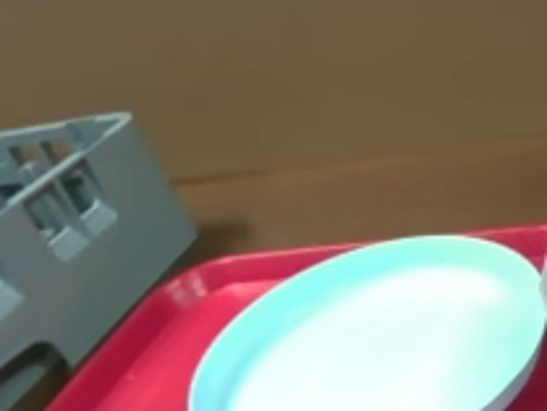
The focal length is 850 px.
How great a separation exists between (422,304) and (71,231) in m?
0.23

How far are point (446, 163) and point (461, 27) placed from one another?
0.323ft

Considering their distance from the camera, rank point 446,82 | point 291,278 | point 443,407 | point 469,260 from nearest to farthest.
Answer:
1. point 443,407
2. point 469,260
3. point 291,278
4. point 446,82

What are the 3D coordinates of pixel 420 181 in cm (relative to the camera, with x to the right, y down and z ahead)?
(10.5, -1.7, 60.9)

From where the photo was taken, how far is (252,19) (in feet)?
2.19

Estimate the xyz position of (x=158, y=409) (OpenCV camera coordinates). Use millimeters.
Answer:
(-58, 108, 469)

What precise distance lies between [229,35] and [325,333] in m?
0.30

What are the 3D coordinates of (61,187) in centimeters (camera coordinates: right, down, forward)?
(-12.4, -1.0, 56.8)

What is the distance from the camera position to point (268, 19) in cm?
66.1

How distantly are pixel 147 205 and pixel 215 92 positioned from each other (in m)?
0.14

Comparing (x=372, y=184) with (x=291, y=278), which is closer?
(x=291, y=278)

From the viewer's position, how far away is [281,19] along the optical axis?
65.5cm

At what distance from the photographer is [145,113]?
0.76m

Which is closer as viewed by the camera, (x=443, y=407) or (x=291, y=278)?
(x=443, y=407)

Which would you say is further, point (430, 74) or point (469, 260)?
point (430, 74)

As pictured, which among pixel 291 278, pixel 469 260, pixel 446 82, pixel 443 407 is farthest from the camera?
pixel 446 82

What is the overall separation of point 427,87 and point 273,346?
255 millimetres

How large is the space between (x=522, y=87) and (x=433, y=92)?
68 mm

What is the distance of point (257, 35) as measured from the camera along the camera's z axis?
671 millimetres

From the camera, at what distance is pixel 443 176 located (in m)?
0.60

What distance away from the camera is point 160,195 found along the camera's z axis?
0.63 meters

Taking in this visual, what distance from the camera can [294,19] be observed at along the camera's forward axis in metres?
0.65

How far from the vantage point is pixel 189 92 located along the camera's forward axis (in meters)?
0.73
